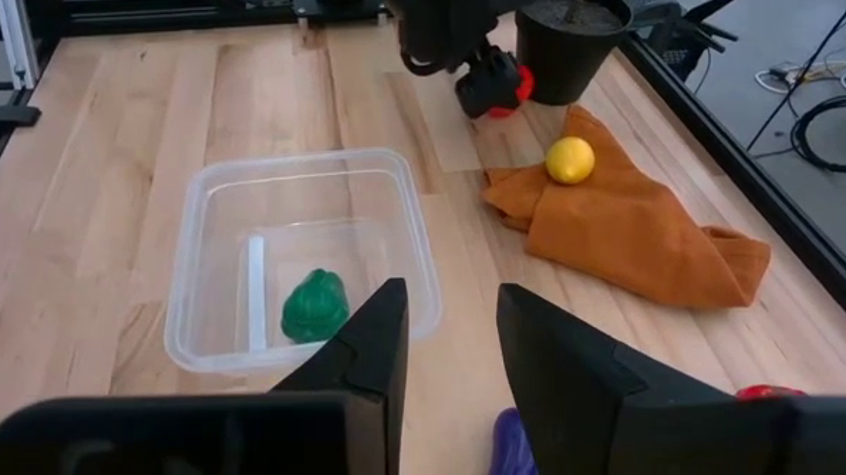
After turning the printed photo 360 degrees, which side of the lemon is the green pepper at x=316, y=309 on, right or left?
left
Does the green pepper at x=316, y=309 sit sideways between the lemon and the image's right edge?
no
